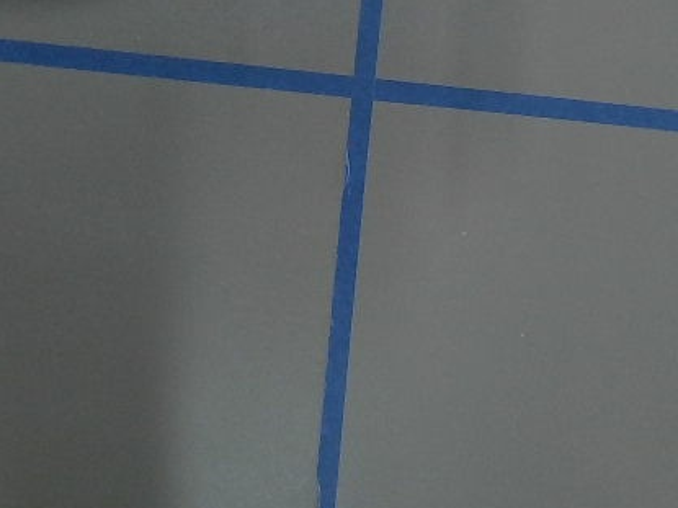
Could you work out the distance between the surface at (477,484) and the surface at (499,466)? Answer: Roughly 0.014 m.
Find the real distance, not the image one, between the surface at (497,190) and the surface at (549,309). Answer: Roughly 0.064 m in a straight line.
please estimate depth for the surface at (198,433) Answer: Maybe 0.361 m.
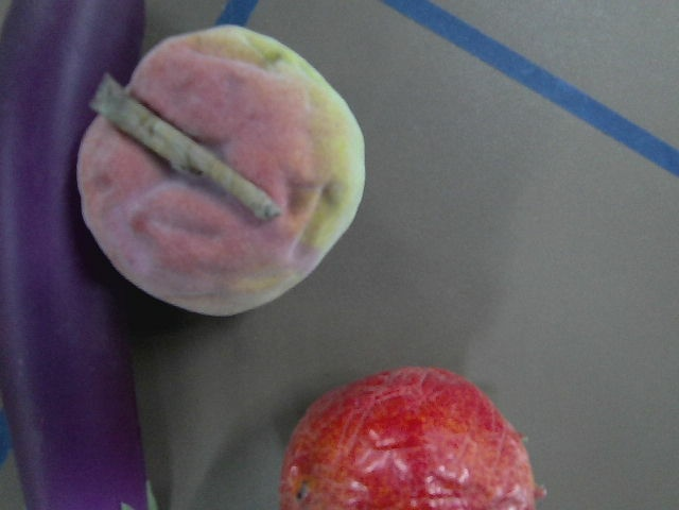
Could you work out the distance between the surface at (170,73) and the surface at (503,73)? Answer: Roughly 0.132 m.
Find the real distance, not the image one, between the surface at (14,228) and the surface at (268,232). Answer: Roughly 0.071 m in a straight line.
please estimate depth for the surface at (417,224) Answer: Maybe 0.191 m.
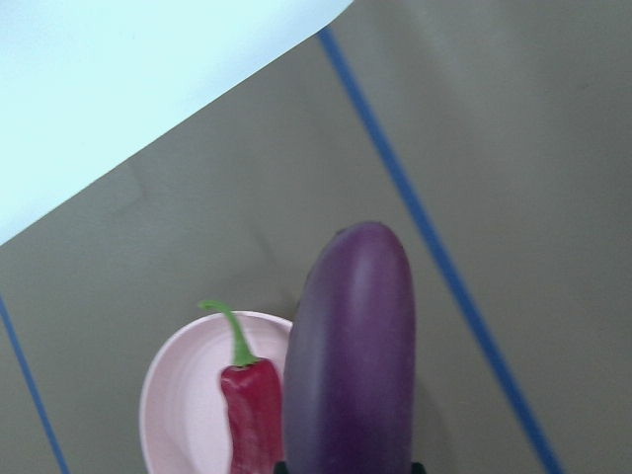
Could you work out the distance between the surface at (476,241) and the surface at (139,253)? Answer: Roughly 0.266 m.
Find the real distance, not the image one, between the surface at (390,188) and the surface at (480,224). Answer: Roughly 0.062 m in a straight line.
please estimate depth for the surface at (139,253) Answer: Maybe 0.384 m.
